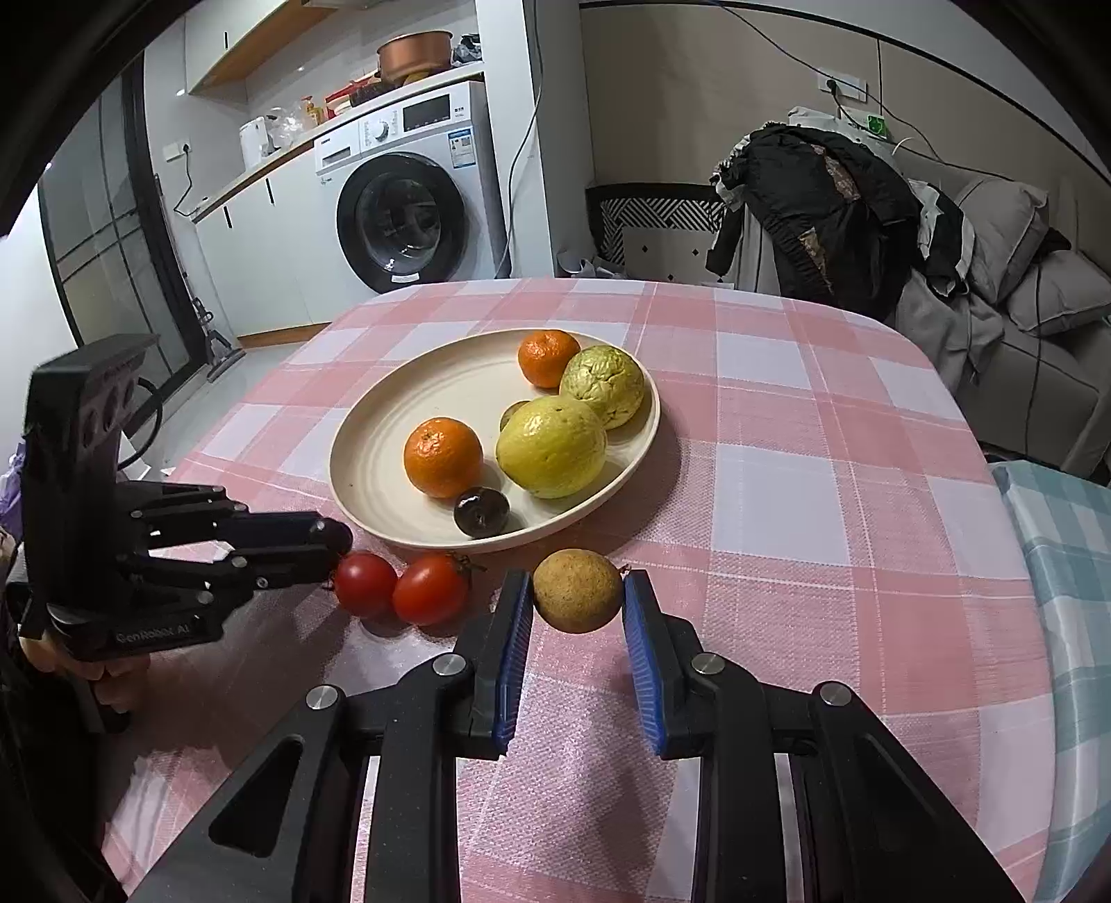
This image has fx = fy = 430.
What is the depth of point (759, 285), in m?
0.736
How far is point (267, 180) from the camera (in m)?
1.000
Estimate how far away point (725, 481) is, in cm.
21.7
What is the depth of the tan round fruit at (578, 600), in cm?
12.3
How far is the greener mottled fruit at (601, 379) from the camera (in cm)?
23.6
